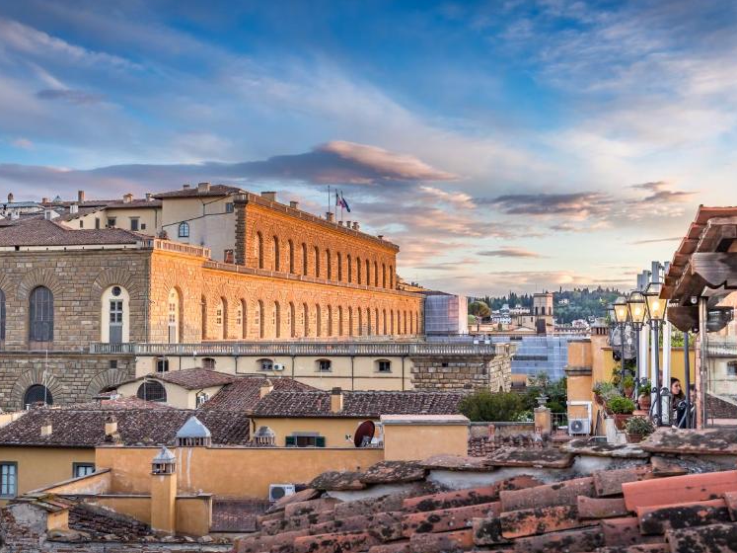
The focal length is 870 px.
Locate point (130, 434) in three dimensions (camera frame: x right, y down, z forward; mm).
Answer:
(-5395, 3577, 19961)

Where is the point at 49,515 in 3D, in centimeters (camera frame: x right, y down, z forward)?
(-439, 330, 1214)

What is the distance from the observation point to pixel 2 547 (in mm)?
12095

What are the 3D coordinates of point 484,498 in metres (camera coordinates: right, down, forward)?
(0.51, 0.96, 3.76)

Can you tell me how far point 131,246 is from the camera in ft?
121

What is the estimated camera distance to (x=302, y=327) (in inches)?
2111

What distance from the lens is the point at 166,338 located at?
37781 mm

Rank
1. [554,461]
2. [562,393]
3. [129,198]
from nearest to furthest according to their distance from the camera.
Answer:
[554,461], [562,393], [129,198]

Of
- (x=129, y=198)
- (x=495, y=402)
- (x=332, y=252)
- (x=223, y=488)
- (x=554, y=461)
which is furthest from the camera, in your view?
(x=332, y=252)

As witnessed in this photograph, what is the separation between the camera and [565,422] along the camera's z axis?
2483 centimetres

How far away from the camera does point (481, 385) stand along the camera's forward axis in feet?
110

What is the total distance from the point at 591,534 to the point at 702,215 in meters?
2.76

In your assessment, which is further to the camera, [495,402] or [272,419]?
[495,402]

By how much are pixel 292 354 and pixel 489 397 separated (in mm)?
9355

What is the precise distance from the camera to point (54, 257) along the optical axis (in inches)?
1514

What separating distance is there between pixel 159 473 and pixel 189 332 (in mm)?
26648

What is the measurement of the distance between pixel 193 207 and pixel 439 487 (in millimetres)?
45865

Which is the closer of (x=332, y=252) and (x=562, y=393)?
(x=562, y=393)

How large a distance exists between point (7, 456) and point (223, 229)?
28.9m

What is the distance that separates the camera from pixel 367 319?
6632 cm

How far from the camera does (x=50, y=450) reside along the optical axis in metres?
19.3

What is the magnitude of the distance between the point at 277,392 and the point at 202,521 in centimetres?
963

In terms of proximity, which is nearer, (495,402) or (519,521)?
(519,521)
